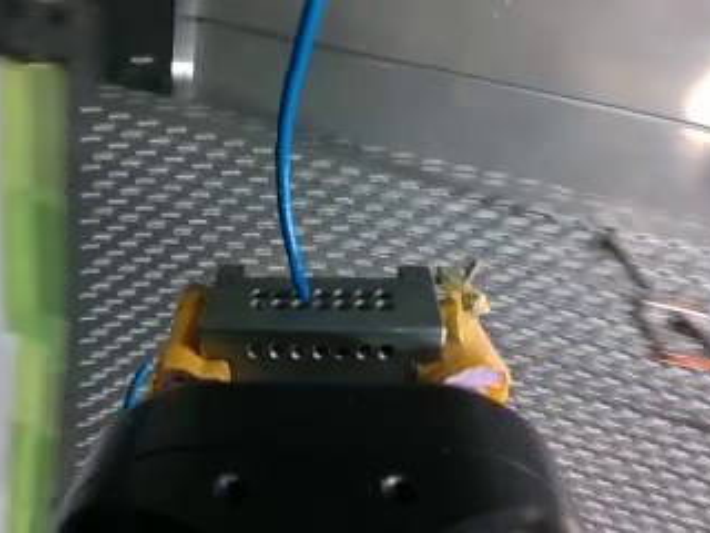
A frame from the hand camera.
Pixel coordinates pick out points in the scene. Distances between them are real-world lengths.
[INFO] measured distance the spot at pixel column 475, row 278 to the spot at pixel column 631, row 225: 10.0 cm.
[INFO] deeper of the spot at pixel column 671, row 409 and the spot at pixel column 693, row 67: The spot at pixel column 671, row 409.
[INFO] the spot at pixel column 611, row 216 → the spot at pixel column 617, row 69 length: 8.8 cm.
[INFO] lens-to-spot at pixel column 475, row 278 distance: 45.3 cm.
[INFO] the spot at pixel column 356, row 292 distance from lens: 12.6 cm.
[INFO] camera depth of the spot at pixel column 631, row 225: 42.7 cm.
